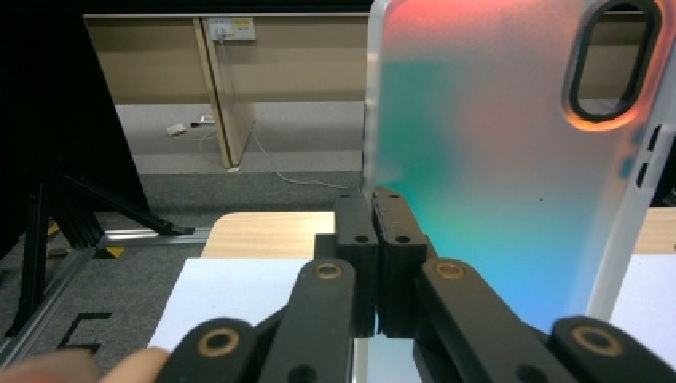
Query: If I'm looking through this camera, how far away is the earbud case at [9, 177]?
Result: I don't see an earbud case.
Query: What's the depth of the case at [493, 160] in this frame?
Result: 12.3 centimetres
